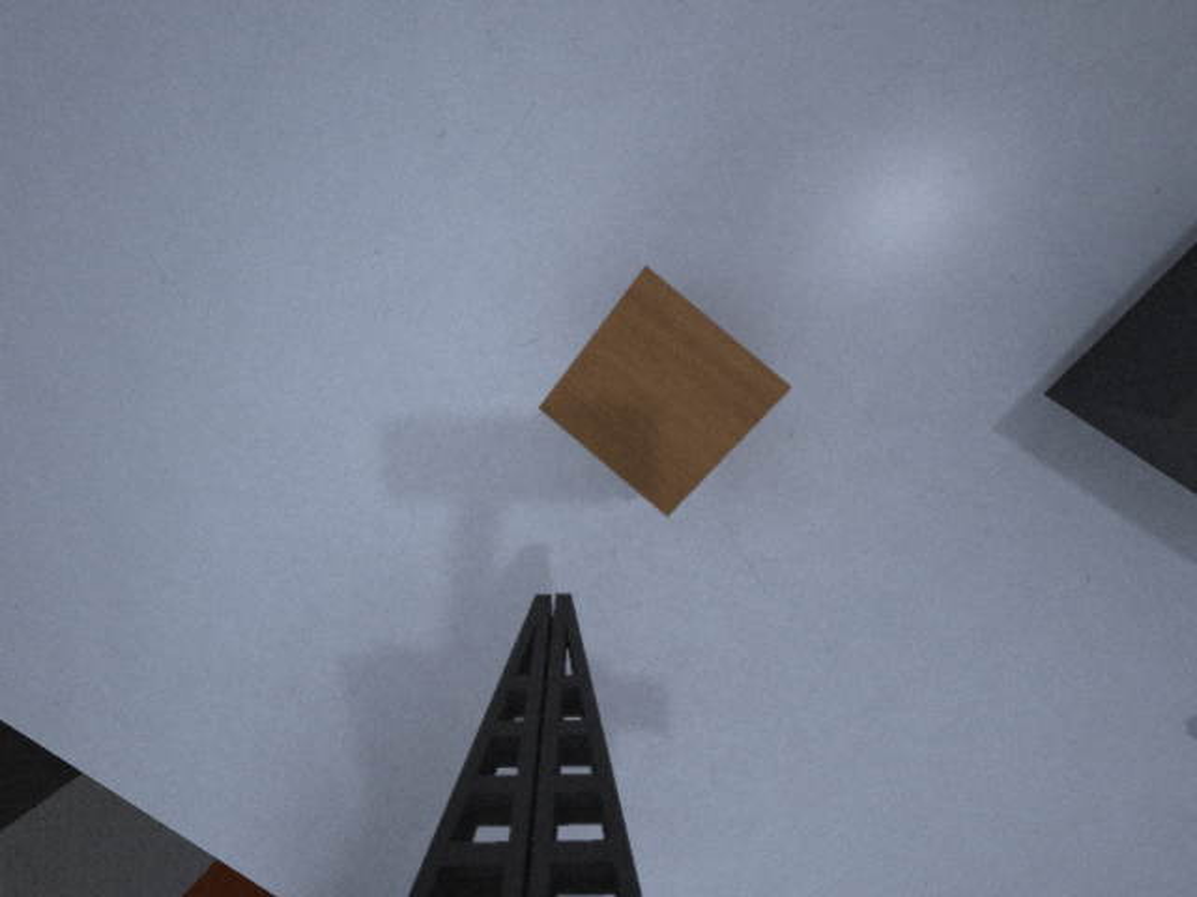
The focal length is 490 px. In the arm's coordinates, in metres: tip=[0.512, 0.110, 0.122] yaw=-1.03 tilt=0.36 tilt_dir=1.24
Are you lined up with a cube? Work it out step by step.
Cube: at (663, 393)
Spot straight below the gripper: (613, 503)
Offset right in the picture ~ 0.021 m
Offset up in the picture ~ 0.047 m
Picture right, in the arm's axes = (cos(yaw), sin(yaw)) = (cos(-1.03), sin(-1.03)) = (0.515, -0.857)
Picture up, in the arm's axes = (-sin(yaw), cos(yaw)) = (0.857, 0.515)
Move = offset right * picture right + offset up * picture up = 0.021 * (0.515, -0.857) + 0.047 * (0.857, 0.515) = (0.051, 0.006) m
New position = tip + move = (0.512, 0.110) + (0.051, 0.006) = (0.563, 0.116) m
Length of the move = sqrt(0.051**2 + 0.006**2) = 0.051 m
Lined up (within 0.02 m)? 0.051 >= 0.02, so no
